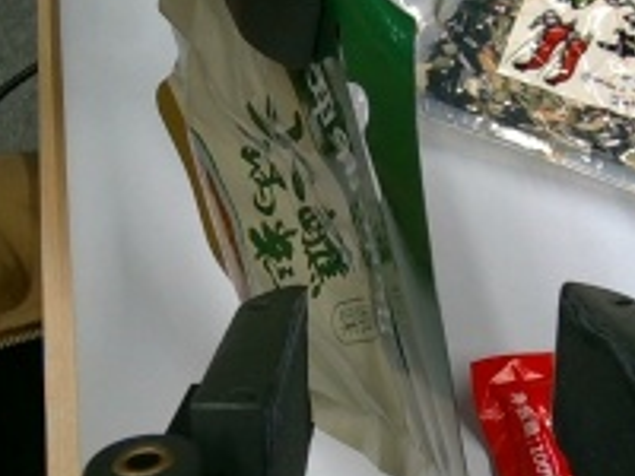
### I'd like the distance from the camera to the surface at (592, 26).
Around 32.5 centimeters

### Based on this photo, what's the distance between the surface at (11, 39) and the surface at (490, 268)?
Around 110.4 centimeters

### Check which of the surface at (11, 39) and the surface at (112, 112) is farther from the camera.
The surface at (11, 39)

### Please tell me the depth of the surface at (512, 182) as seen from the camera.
Around 30.2 centimeters

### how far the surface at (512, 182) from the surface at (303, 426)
Around 23.9 centimeters

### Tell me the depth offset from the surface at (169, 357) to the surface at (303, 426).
Around -18.0 centimeters

